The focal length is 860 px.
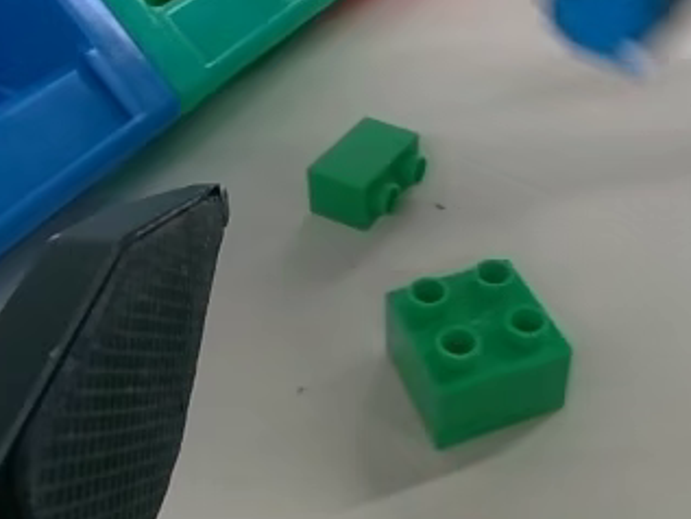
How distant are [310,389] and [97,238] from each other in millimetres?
125

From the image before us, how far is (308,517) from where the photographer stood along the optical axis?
0.583ft

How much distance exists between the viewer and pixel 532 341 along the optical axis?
17.6 cm

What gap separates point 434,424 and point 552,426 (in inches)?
1.06

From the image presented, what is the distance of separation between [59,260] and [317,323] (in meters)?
0.14

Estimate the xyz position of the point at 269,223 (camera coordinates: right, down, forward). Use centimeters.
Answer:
(-2.1, -1.0, 24.7)

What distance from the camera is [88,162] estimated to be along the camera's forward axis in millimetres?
214

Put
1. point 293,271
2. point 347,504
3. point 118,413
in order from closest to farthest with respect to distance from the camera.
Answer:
point 118,413 → point 347,504 → point 293,271

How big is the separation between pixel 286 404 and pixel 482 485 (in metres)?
0.05

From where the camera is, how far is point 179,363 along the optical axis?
89 millimetres

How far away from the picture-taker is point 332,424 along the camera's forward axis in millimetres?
194

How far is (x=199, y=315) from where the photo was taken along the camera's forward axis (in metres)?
0.10

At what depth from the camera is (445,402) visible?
175mm

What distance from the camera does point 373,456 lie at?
18.7cm

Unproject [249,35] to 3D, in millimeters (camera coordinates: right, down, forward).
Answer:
(-29, -68, 262)

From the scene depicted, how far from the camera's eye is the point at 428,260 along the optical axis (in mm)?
229

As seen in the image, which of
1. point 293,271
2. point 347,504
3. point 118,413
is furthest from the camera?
point 293,271

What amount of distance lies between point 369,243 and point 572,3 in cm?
9.1

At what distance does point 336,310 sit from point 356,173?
40 millimetres

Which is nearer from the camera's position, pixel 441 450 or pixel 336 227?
pixel 441 450

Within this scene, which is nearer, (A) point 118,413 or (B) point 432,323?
(A) point 118,413

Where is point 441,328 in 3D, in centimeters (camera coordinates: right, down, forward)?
(2.1, 1.5, 18.6)
